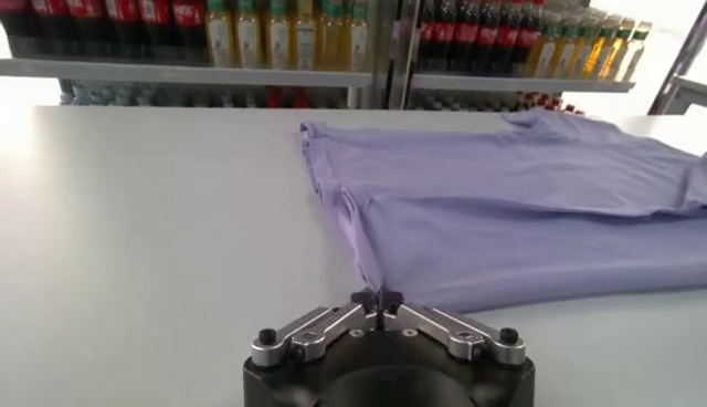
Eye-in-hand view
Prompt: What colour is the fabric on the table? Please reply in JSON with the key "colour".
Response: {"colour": "light purple"}

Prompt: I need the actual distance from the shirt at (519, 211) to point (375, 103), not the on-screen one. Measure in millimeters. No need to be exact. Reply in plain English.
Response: distance from the shirt at (519, 211) to point (375, 103) is roughly 776mm

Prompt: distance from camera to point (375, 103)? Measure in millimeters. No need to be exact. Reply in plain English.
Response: Point (375, 103) is at a depth of 1055mm.

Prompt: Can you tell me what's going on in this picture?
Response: A robot gripper is at the edge of a light purple garment lying on a white table, with shelves of bottled drinks in the background.

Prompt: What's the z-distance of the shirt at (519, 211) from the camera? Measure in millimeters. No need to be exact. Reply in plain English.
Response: Relative to the camera, the shirt at (519, 211) sits at a depth of 350mm.

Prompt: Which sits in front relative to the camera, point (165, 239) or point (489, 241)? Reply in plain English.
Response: Between point (165, 239) and point (489, 241), the lens is nearest to point (165, 239).

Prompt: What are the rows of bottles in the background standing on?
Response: The bottles are standing on shelves.

